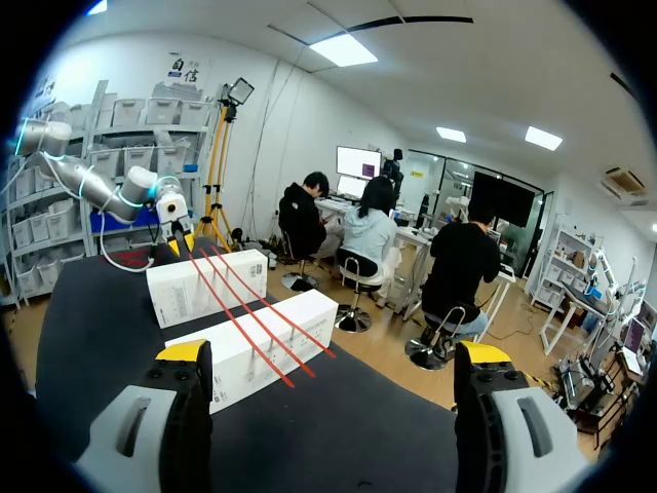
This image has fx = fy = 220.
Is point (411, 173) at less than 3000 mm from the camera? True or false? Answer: false
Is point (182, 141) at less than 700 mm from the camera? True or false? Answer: false
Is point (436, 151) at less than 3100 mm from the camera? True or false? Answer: false
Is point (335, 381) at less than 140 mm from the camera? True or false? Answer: false
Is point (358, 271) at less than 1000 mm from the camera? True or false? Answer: false
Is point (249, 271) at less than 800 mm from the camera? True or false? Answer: true
